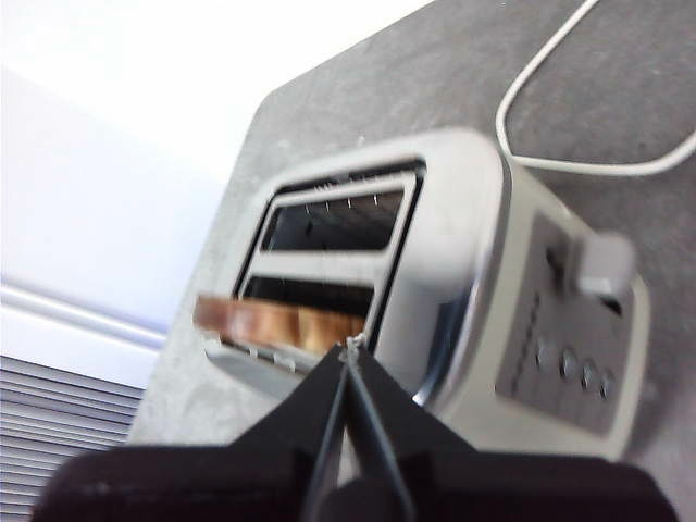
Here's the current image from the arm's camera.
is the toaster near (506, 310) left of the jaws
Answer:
No
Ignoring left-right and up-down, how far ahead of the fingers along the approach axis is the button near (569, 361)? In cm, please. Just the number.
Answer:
8.3
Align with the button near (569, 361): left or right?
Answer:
right
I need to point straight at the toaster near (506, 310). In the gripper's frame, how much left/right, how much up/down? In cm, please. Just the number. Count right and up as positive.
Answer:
(6.2, -2.1)
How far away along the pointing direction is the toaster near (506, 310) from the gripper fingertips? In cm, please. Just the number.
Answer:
6.7
